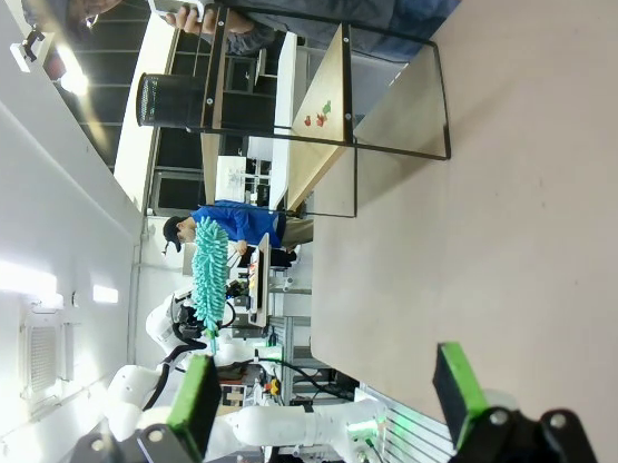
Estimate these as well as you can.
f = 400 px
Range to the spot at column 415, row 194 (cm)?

approx. 64 centimeters

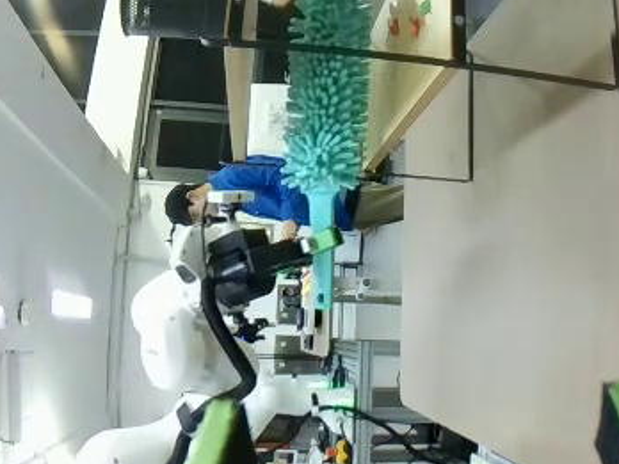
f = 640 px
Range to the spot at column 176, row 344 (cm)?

approx. 81 centimeters

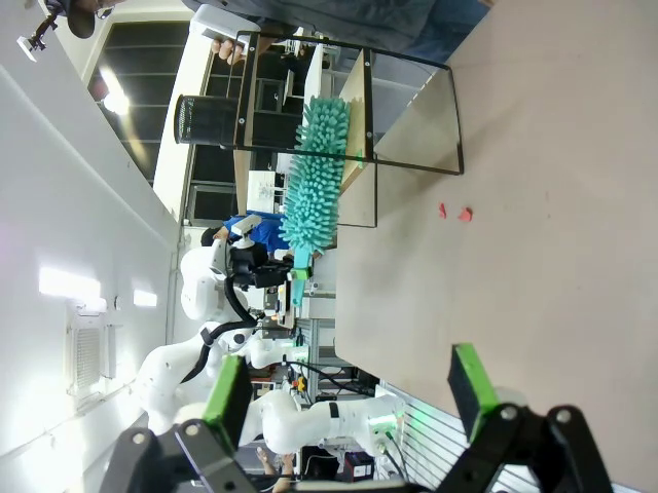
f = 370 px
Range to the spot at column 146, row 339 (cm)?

approx. 401 centimeters

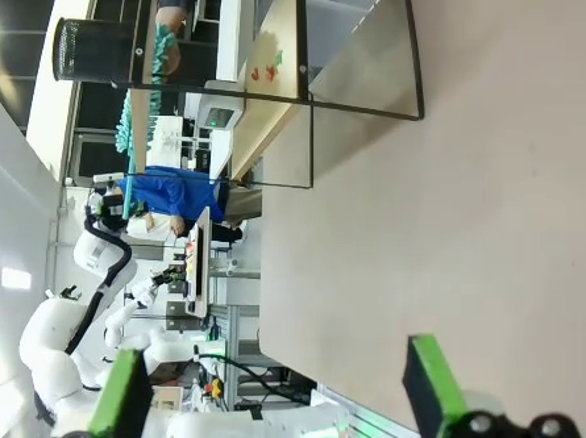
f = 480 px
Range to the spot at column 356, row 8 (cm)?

approx. 210 centimeters

